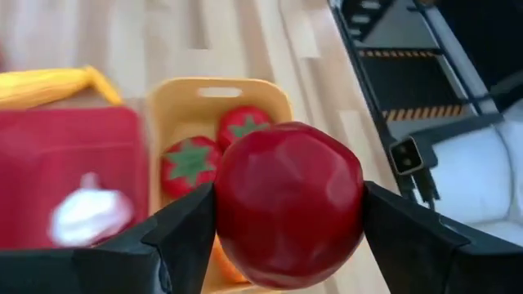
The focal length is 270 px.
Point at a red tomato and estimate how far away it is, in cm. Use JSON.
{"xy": [289, 180], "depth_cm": 8.6}
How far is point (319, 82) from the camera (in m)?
0.399
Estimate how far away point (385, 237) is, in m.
0.085
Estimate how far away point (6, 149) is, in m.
0.239
